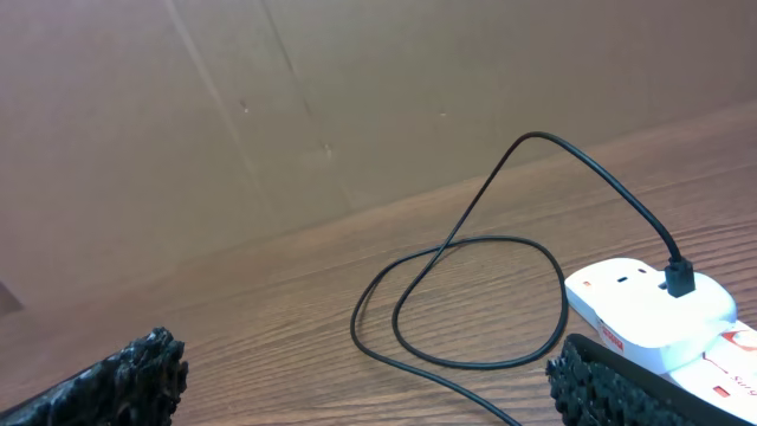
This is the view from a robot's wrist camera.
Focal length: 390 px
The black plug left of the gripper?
no
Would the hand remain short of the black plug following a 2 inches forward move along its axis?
yes
